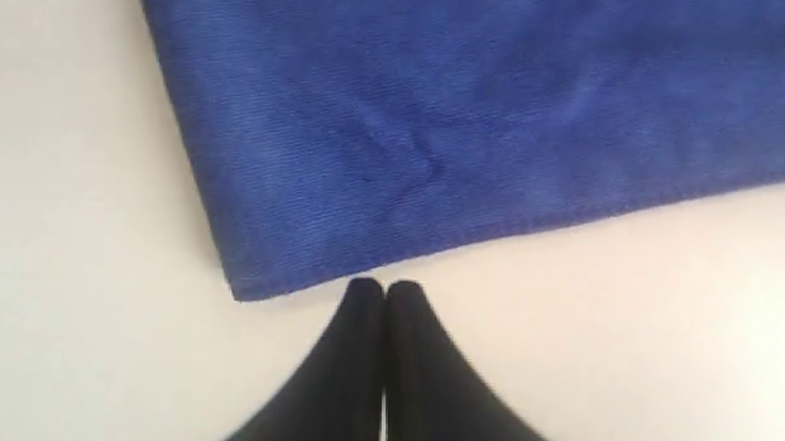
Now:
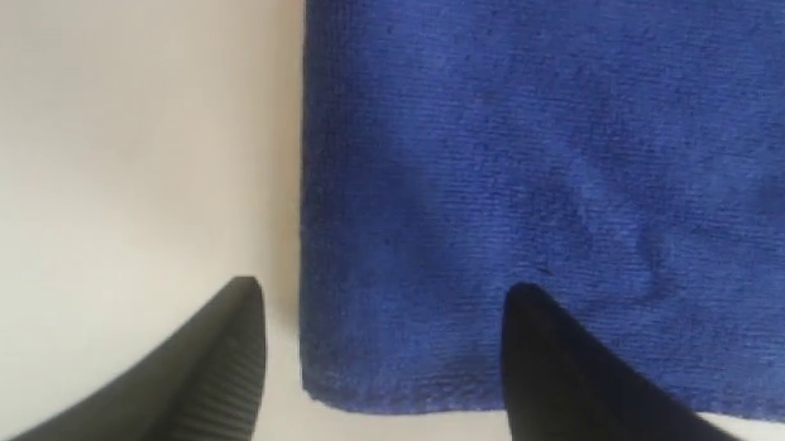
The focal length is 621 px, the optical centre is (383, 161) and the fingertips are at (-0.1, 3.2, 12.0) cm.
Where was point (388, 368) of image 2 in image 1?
[278, 264]
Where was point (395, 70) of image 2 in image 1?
[223, 81]
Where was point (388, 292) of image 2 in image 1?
[263, 217]
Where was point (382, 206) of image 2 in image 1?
[244, 166]
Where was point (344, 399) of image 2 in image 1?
[257, 292]
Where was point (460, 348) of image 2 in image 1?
[325, 241]
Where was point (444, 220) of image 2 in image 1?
[289, 165]
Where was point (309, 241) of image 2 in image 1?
[205, 196]
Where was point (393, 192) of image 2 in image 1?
[248, 156]
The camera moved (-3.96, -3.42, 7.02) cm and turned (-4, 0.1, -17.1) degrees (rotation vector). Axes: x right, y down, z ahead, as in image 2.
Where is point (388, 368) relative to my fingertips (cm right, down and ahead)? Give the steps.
Match in image 1: (278, 264)
Lens distortion: small
Corrected for the turn = (278, 264) rotated by (4, -0.1, 17.1) degrees = (259, 185)
Disparity in y = 185 − 368 = -183 px
Pixels from centre = 185 − 161 = 24 px
Depth = (focal length × move down − pixels from centre × move ahead) / disparity = (621 × (-3.42) − 24 × 7.02) / (-183) = (-2123.82 − 168.48) / (-183) = -2292.3 / (-183) = 12.5 cm
Right of the camera = (x − centre x) × depth / focal length = (388 − 383) × 12.5 / 621 = 0.1 cm
Down from the camera = (y − centre y) × depth / focal length = (368 − 161) × 12.5 / 621 = 4.2 cm
Offset = (right, down, depth) − fingertips = (0.1, 4.2, 12.5) − (-0.1, 3.2, 12.0) = (0.2, 1.0, 0.5) cm
Between the fingers? maybe
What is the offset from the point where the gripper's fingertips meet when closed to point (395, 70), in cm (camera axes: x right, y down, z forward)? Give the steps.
Match in image 1: (223, 81)
Lens distortion: small
Corrected for the turn = (223, 81) rotated by (4, -0.1, 17.1) degrees = (257, -8)
Disparity in x = 257 − 395 = -138 px
Pixels from centre = 257 − 383 = -126 px
Depth = (focal length × move right − pixels from centre × move ahead) / disparity = (621 × (-3.96) − (-126) × 7.02) / (-138) = (-2459.16 − (-884.52)) / (-138) = -1574.64 / (-138) = 11.4 cm
Right of the camera = (x − centre x) × depth / focal length = (395 − 383) × 11.4 / 621 = 0.2 cm
Down from the camera = (y − centre y) × depth / focal length = (70 − 161) × 11.4 / 621 = -1.7 cm
Offset = (right, down, depth) − fingertips = (0.2, -1.7, 11.4) − (-0.1, 3.2, 12.0) = (0.3, -4.9, -0.6) cm
Between the fingers? no
